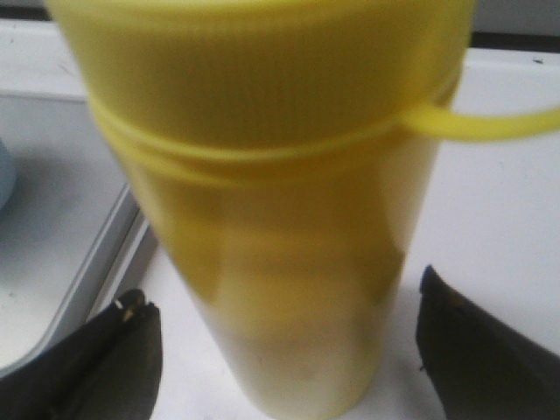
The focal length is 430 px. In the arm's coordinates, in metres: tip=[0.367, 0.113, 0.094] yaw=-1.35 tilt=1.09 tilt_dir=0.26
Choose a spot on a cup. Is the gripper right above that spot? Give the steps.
Cup: at (273, 129)
Spot straight below the gripper: (288, 318)
Gap right in the picture ~ 0.004 m
Gap up in the picture ~ -0.004 m
Picture right, in the arm's axes = (cos(yaw), sin(yaw)) = (cos(-1.35), sin(-1.35)) = (0.219, -0.976)
Picture up, in the arm's axes = (-sin(yaw), cos(yaw)) = (0.976, 0.219)
Move = gap right * picture right + gap up * picture up = 0.004 * (0.219, -0.976) + (-0.004) * (0.976, 0.219) = (-0.003, -0.005) m
Goal = tip + move = (0.367, 0.113) + (-0.003, -0.005) = (0.364, 0.108) m
Length of the move = sqrt((-0.003)**2 + (-0.005)**2) = 0.006 m
Lined up (within 0.02 m)? 0.006 < 0.02, so yes
